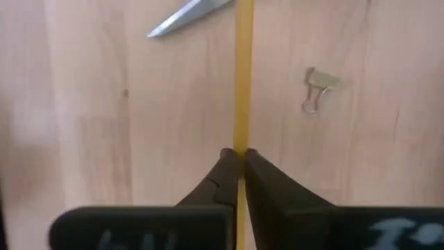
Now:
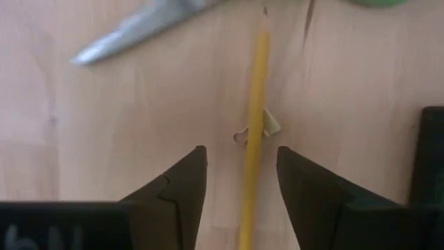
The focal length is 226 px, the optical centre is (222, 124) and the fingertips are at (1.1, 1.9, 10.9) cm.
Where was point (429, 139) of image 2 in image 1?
out of view
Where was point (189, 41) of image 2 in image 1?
[260, 9]
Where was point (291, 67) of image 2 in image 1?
[354, 31]
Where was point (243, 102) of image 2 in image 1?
[310, 70]
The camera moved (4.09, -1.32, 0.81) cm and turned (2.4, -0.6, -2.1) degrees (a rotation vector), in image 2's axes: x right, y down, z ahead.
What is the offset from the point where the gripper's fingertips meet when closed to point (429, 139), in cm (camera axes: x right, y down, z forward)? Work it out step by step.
Match in image 1: out of view, so can't triangulate
Depth by eye ≈ 11.0 cm
Right of the camera = (x - centre x) * depth / focal length = (429 - 222) * 11.0 / 226 = 10.1 cm
Down from the camera = (y - centre y) * depth / focal length = (139 - 124) * 11.0 / 226 = 0.7 cm
From the fingertips = (right, down, depth) - fingertips = (10.1, 0.7, 11.0) - (1.1, 1.9, 10.9) = (9.0, -1.2, 0.1) cm
Would closing now pinch that exact spot? no
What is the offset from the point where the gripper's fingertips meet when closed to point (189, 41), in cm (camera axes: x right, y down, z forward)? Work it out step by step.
Match in image 1: (260, 9)
Lens distortion: small
Corrected for the turn = (260, 9) rotated by (-2.4, 0.6, 2.1) degrees = (266, 22)
Parallax in x = 266 - 189 = 77 px
Pixels from centre = 266 - 222 = 44 px
Depth = (focal length * move right - pixels from centre * move ahead) / parallax = (226 * 4.09 - 44 * 0.81) / 77 = (924.34 - 35.64) / 77 = 888.7 / 77 = 11.5 cm
Right of the camera = (x - centre x) * depth / focal length = (189 - 222) * 11.5 / 226 = -1.7 cm
Down from the camera = (y - centre y) * depth / focal length = (41 - 124) * 11.5 / 226 = -4.2 cm
From the fingertips = (right, down, depth) - fingertips = (-1.7, -4.2, 11.5) - (1.1, 1.9, 10.9) = (-2.8, -6.1, 0.6) cm
Would closing now pinch that exact spot? no
